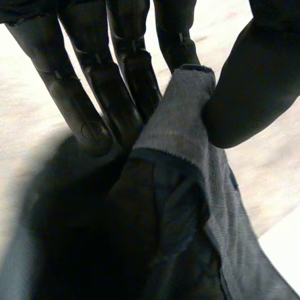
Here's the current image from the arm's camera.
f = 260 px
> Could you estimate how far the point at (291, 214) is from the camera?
707 millimeters.
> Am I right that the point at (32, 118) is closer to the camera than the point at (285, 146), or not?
Yes.
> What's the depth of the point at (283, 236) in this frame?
614 millimeters.
